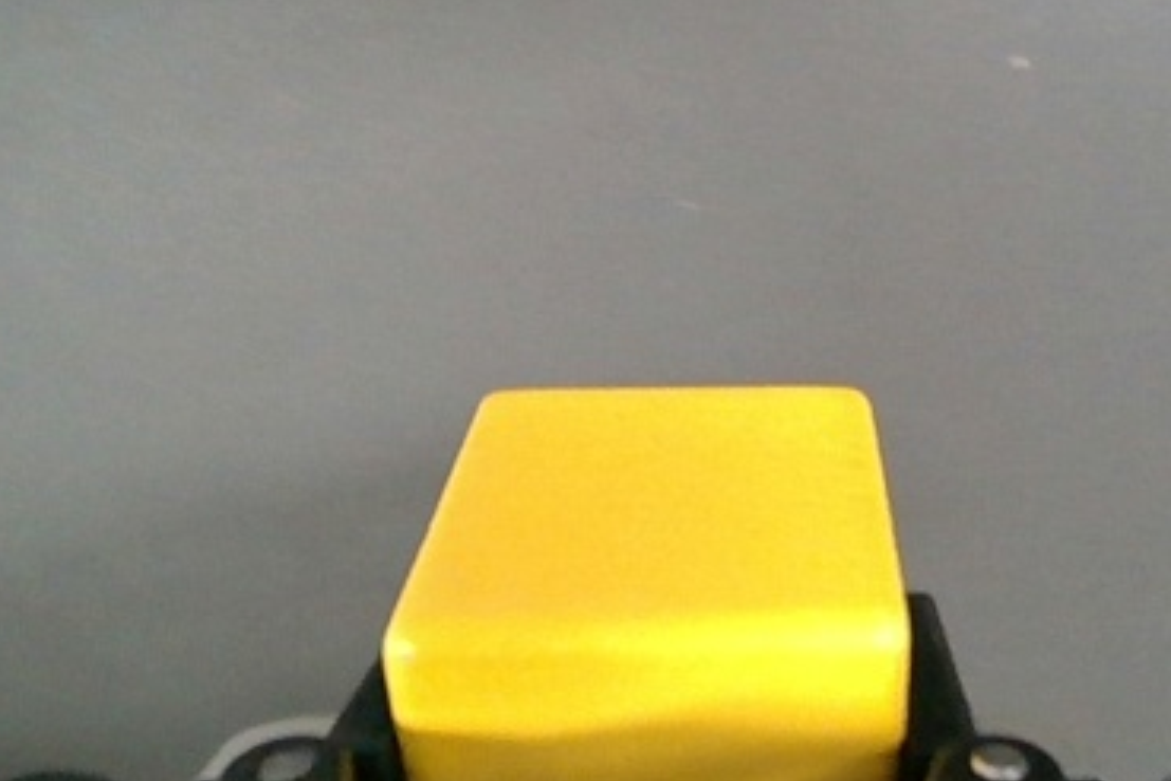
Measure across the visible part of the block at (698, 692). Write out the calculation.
Actual size ≈ 4.9 cm
Edge pixels: (391, 692), (909, 692)
Apparent size = 909 − 391 = 518 px
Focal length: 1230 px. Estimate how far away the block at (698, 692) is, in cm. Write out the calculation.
Distance = focal length × actual size ÷ apparent size = 1230 × 4.9 ÷ 518 = 11.6 cm
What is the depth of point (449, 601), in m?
0.117
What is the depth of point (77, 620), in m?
0.489
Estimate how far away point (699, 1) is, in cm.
44.2
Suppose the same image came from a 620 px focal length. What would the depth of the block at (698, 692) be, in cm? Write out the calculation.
Distance = focal length × actual size ÷ apparent size = 620 × 4.9 ÷ 518 = 5.9 cm
